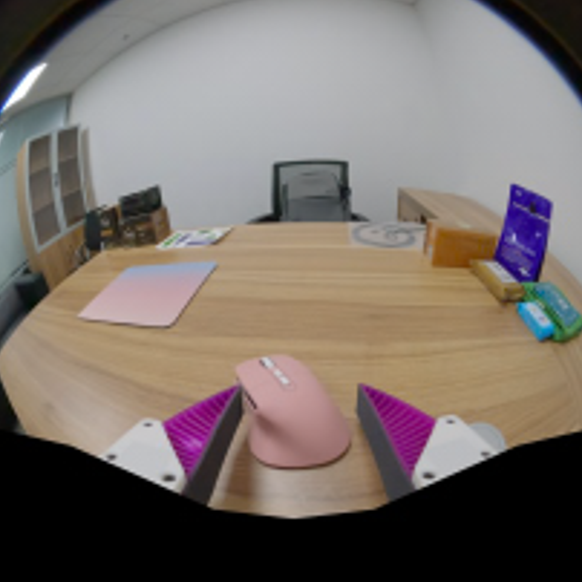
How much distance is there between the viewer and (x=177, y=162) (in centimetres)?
165.6

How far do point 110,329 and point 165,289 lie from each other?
129mm

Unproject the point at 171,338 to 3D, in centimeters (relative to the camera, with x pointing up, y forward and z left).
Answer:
(-6.3, 30.4, 15.9)

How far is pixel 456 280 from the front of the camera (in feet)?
1.22

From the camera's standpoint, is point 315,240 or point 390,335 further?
point 315,240

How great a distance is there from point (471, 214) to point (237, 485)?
3.651ft

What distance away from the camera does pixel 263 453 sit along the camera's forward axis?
0.17 m

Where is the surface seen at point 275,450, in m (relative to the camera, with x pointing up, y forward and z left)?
(-0.122, 0.164, 0.012)

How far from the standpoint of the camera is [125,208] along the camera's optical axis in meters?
0.63

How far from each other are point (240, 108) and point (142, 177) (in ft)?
3.40

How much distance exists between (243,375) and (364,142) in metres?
1.69

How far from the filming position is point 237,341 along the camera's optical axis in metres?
0.30

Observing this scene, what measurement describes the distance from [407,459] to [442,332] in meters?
0.25

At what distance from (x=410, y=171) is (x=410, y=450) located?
1.81m

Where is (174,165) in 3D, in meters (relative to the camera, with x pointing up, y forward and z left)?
(0.995, 1.669, 0.931)

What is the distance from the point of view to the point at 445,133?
123.4 centimetres

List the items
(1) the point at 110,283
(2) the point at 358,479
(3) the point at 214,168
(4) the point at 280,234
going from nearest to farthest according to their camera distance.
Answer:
(2) the point at 358,479
(1) the point at 110,283
(4) the point at 280,234
(3) the point at 214,168

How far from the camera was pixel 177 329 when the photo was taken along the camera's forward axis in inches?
12.55

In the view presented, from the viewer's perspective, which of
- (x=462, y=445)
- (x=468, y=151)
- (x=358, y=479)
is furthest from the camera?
(x=468, y=151)

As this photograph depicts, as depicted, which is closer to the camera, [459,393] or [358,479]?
[358,479]

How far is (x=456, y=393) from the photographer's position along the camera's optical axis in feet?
0.64

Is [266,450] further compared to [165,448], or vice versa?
[266,450]

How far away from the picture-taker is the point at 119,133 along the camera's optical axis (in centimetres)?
151.8
